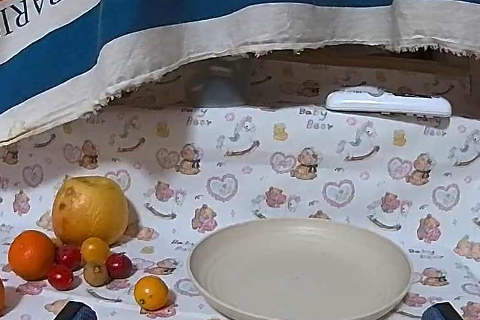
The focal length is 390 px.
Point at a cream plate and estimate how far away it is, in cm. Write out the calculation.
Location: (296, 277)
Opposite edges: (190, 276), (411, 276)
Apparent span = 411 − 190 = 221 px
Physical span ≈ 18.8 cm
Depth = focal length × physical span ÷ apparent span = 390 × 18.8 ÷ 221 = 33.2 cm
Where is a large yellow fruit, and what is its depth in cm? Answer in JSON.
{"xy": [89, 206], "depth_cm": 37.3}
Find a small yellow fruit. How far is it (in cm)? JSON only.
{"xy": [149, 291], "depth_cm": 28.9}
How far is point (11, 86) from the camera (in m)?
0.38
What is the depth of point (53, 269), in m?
0.32
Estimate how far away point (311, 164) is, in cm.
42.6
